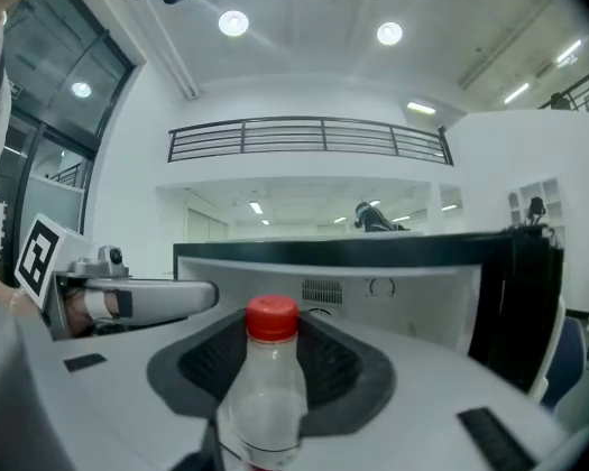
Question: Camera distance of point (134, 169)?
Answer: 196 centimeters

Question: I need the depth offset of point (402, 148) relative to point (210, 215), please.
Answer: -232 centimeters

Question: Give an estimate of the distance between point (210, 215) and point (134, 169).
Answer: 353 centimeters

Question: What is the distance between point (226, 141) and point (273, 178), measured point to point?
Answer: 130 centimeters

